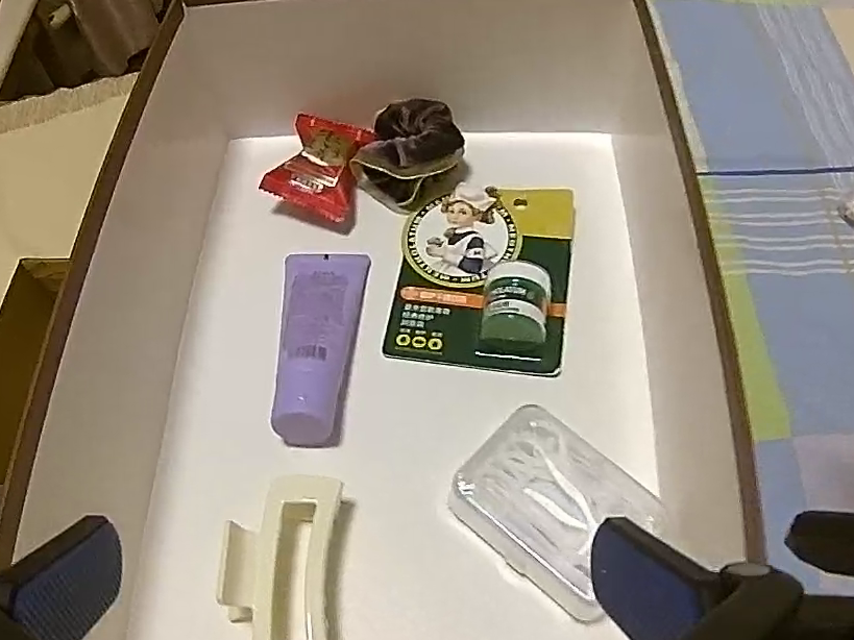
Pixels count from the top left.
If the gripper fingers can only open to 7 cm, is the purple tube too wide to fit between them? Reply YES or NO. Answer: NO
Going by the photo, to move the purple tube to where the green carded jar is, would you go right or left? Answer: right
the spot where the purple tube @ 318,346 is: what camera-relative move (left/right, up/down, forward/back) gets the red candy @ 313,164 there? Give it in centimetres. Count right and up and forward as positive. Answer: (0.6, -10.0, -5.6)
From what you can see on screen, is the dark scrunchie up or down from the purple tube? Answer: up
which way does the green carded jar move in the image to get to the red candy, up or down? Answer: up
